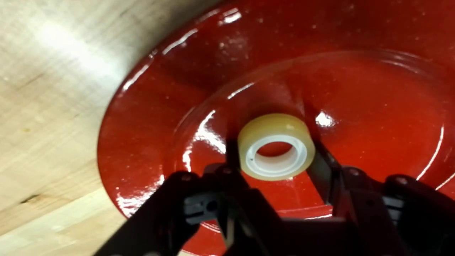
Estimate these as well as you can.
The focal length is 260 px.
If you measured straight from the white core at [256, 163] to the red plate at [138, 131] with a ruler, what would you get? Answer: 7.2 centimeters
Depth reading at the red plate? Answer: 14.9 centimeters
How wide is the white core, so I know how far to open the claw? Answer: 3.6 centimeters
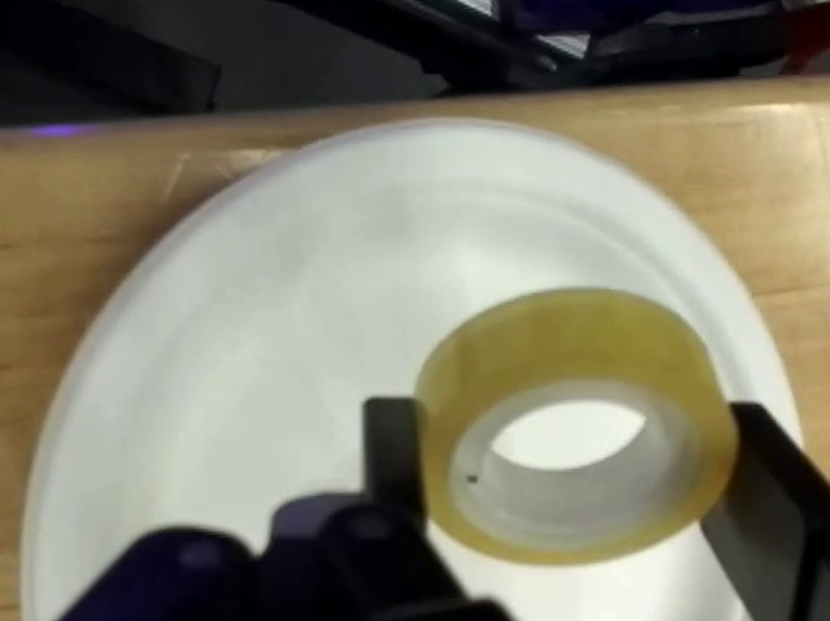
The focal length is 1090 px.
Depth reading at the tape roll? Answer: 14.9 centimeters
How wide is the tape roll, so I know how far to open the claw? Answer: 4.4 centimeters
